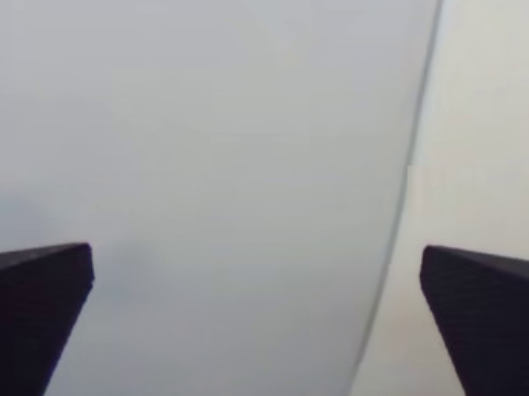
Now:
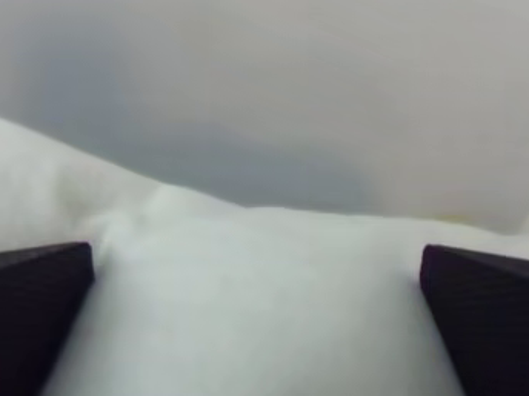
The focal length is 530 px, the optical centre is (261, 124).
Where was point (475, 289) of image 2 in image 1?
on the gripper
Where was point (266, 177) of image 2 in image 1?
out of view
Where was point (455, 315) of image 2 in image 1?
on the gripper
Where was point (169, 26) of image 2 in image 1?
out of view
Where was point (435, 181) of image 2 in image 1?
out of view
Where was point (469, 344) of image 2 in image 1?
on the gripper
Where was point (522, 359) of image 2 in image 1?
on the gripper
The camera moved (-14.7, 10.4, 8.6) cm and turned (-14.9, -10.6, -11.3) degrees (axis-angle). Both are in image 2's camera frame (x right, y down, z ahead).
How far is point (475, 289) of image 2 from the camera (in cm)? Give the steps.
Match in image 1: it moves with the camera, so can't triangulate
Estimated depth ≈ 8.2 cm
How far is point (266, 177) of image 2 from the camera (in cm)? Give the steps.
Match in image 1: out of view, so can't triangulate
Estimated depth ≈ 41.5 cm
